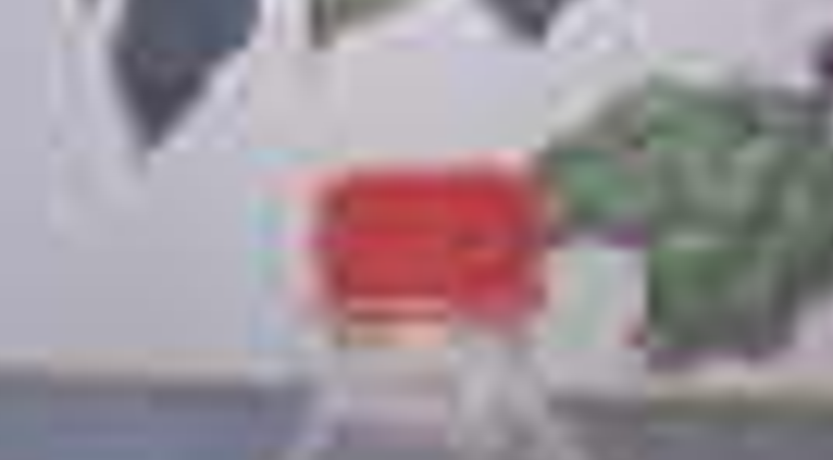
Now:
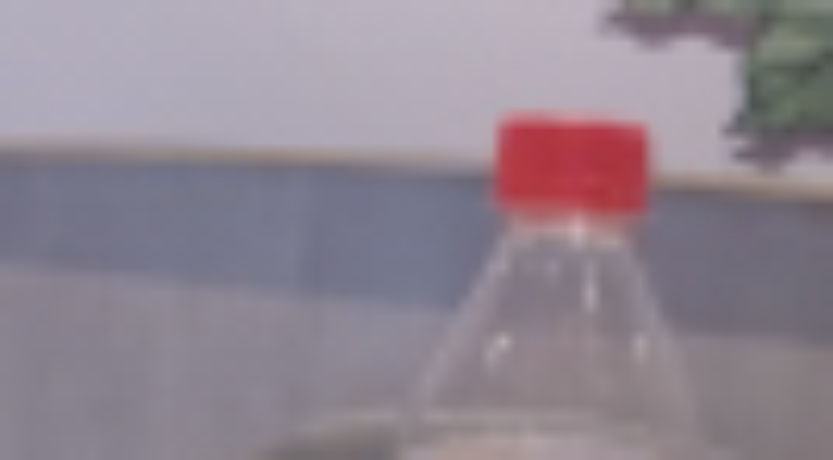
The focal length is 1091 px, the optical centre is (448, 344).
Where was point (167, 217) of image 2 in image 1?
[49, 441]
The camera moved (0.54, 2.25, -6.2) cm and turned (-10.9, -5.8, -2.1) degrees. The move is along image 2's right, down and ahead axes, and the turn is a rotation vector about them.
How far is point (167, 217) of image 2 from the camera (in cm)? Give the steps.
Same point in image 1: (49, 441)
Lens distortion: too large to triangulate
Depth ≈ 137.9 cm
